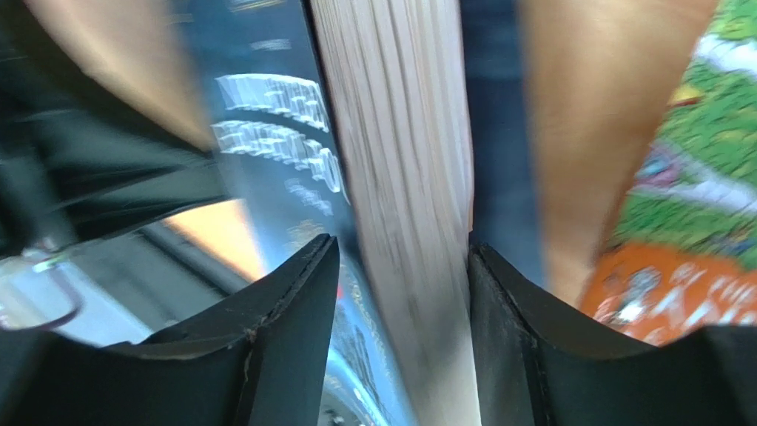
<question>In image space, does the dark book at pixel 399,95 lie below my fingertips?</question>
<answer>No.</answer>
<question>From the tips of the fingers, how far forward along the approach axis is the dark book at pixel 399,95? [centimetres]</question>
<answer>2.5 cm along the approach axis.</answer>
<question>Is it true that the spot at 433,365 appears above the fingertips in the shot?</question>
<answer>No.</answer>
